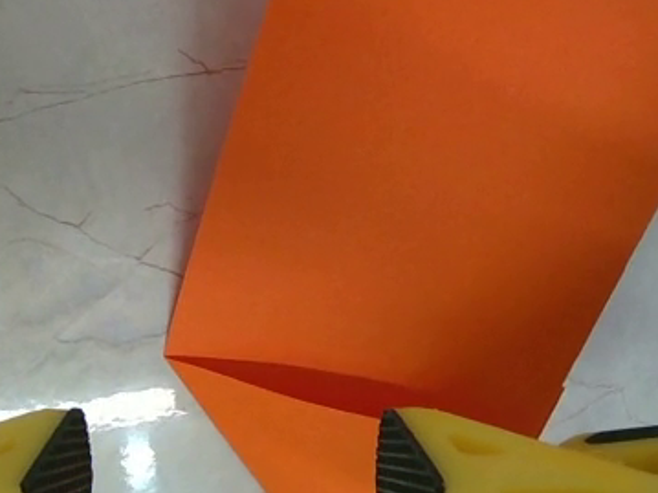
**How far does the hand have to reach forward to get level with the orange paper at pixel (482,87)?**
6.1 cm

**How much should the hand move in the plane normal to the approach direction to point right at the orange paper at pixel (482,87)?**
Right 4.8 cm, then up 2.7 cm

